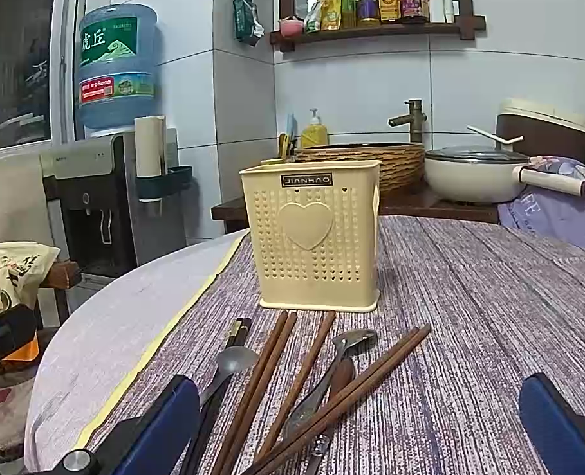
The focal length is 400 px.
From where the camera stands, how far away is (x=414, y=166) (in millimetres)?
1040

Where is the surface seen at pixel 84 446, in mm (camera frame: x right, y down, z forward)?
(-161, 147, 234)

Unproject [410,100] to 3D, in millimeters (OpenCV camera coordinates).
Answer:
(373, -456, 1208)

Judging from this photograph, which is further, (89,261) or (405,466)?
(89,261)

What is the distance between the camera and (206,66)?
3.693ft

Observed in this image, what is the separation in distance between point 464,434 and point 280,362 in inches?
6.71

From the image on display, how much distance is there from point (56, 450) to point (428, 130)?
1.352 m

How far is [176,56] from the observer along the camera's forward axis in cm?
116.0

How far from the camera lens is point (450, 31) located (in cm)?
113.2

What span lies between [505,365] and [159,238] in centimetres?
109.5

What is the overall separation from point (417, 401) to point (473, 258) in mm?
337

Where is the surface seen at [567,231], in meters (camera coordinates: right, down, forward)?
(0.589, -0.021, 0.707)

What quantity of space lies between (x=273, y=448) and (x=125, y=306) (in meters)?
0.343

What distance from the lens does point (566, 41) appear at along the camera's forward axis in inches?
39.12

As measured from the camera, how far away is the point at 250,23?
1.173 m

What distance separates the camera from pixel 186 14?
1.107m

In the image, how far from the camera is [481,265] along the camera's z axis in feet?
1.655

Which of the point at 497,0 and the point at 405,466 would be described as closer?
the point at 405,466

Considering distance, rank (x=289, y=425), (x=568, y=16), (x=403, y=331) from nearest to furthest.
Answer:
(x=289, y=425), (x=403, y=331), (x=568, y=16)

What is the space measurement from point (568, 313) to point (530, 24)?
1.194 m

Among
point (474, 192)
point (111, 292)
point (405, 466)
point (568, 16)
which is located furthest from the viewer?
point (568, 16)

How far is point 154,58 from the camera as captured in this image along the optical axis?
113.7 centimetres

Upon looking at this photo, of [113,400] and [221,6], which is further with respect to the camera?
[221,6]
